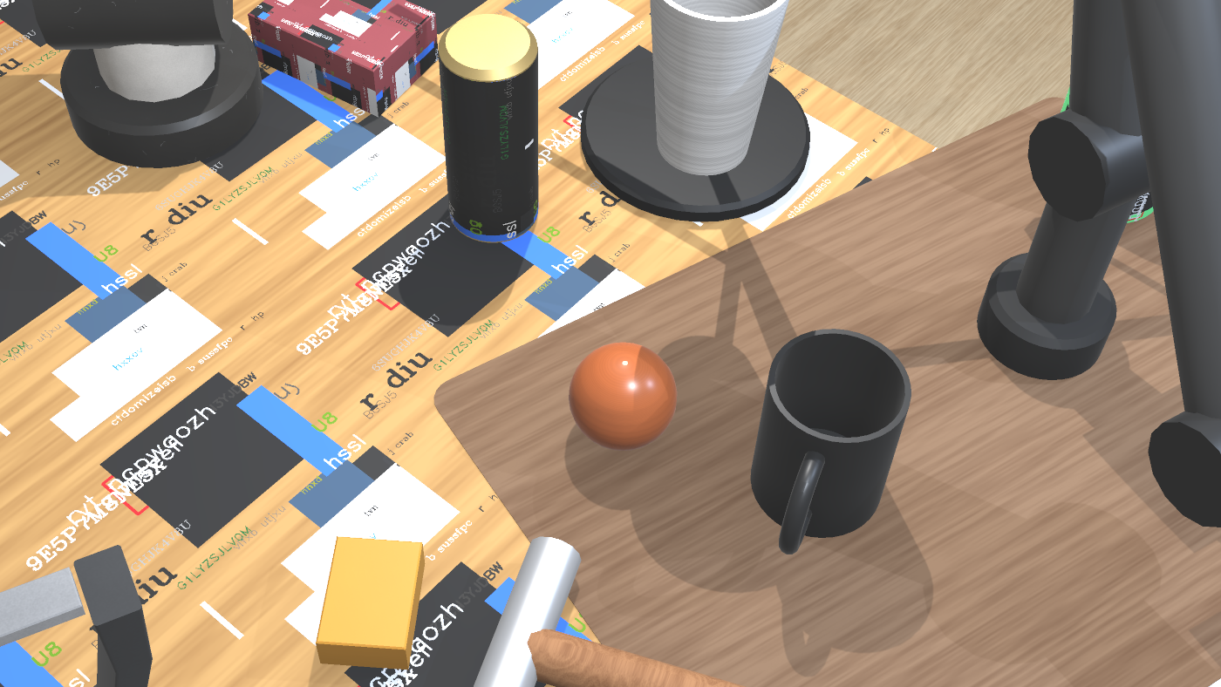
1. camera to the point at (620, 635) distance pls
Don't use digits.
seventy-seven centimetres
2. camera to the mug at (835, 404) distance pls
Don't use digits.
eighty-three centimetres
3. camera to the box at (347, 46) distance pls
Don't use digits.
ninety-seven centimetres
